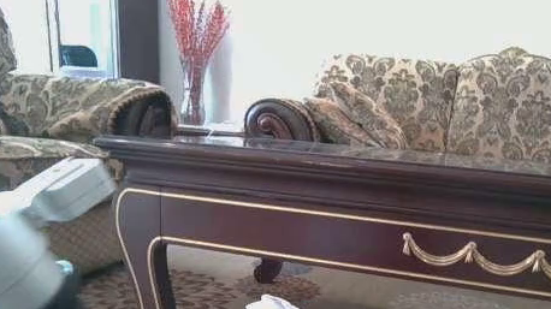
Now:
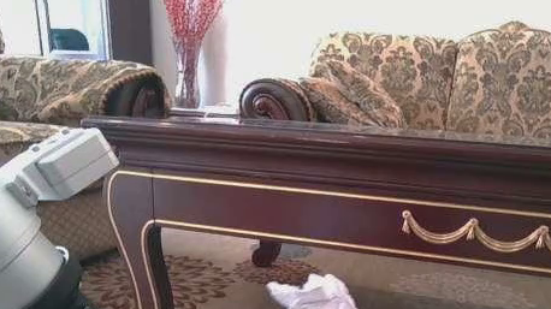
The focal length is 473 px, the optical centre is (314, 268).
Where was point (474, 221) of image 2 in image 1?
[473, 245]
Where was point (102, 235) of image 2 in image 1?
[108, 249]
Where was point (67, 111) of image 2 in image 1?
[77, 127]
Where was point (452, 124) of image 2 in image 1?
[453, 145]
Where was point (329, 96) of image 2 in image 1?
[332, 117]
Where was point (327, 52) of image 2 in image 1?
[331, 73]
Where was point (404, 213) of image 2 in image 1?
[405, 235]
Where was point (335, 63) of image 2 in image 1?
[338, 84]
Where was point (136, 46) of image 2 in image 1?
[144, 63]
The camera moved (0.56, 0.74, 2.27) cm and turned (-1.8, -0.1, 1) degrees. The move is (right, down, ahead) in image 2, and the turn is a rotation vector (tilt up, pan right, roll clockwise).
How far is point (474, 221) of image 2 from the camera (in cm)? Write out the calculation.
Same point in image 1: (473, 245)
Lens distortion: small
With the camera's turn undone = (473, 245) rotated by (1.8, 0.1, -1) degrees = (474, 227)
Disparity in y = 227 − 221 = 6 px, too small to triangulate
Depth ≈ 78.3 cm
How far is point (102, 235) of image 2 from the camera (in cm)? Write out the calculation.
Same point in image 1: (108, 249)
Lens distortion: small
With the camera's turn undone = (108, 249) rotated by (1.8, 0.1, -1) degrees = (108, 238)
Disparity in x = 108 − 102 = 6 px, too small to triangulate
Depth ≈ 156.7 cm
